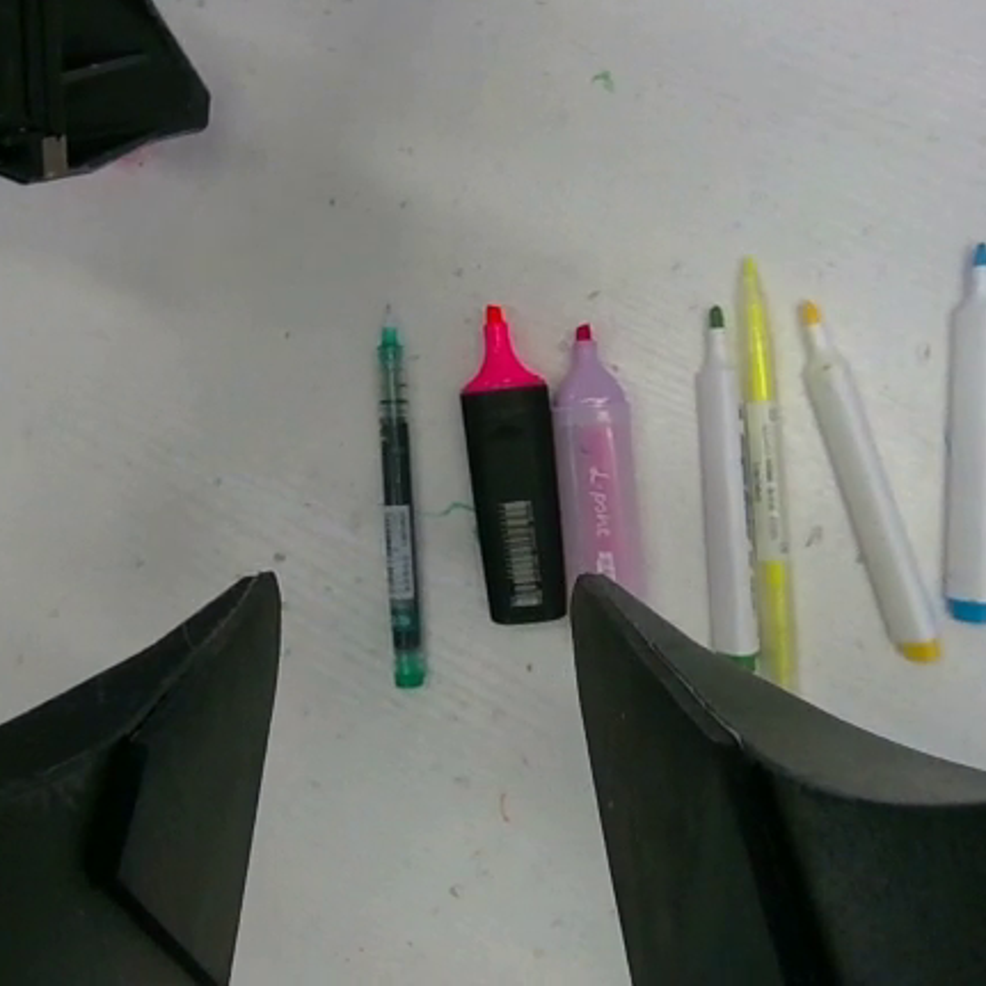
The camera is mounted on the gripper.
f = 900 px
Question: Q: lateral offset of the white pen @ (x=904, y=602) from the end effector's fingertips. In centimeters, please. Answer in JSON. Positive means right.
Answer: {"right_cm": 14.2}

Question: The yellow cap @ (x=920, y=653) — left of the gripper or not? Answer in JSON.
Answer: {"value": false}

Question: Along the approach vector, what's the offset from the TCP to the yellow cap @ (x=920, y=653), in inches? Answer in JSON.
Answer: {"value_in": 1.7}

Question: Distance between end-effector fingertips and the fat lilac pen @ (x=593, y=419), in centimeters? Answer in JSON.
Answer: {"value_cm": 13.5}

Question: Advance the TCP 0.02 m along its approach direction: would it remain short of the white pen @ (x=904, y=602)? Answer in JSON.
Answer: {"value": true}

